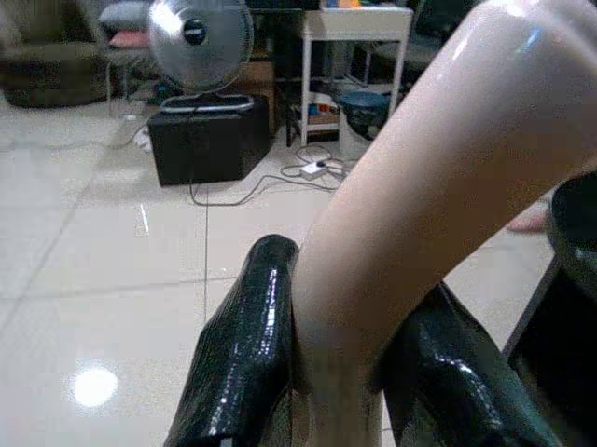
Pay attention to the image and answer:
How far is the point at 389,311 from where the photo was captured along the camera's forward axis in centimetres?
6.1

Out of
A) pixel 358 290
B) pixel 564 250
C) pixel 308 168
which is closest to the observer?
pixel 358 290

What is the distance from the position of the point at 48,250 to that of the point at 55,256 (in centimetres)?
5.2

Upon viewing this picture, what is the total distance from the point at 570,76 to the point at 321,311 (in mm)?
67

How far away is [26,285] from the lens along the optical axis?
110.2 centimetres

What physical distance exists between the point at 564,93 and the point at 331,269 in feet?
0.197

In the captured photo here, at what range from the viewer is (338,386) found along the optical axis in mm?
71

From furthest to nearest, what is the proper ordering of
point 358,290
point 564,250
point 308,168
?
point 308,168
point 564,250
point 358,290

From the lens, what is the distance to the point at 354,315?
0.061m

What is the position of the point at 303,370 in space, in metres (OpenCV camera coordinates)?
(0.001, 0.029, 0.071)

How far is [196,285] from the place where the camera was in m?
1.114

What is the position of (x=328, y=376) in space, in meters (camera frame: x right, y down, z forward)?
(0.006, 0.029, 0.070)

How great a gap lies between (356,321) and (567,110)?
0.062 metres

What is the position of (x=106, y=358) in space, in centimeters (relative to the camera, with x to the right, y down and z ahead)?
(-46.4, 33.5, 91.1)

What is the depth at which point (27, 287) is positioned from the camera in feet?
3.593

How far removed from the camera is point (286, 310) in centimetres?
6.6

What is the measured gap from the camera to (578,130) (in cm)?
7.9

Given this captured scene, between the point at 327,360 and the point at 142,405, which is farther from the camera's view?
the point at 142,405

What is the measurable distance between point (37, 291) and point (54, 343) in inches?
8.85

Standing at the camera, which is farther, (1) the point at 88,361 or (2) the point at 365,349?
(1) the point at 88,361

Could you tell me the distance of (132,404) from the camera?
827mm

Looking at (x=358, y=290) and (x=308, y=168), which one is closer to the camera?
(x=358, y=290)
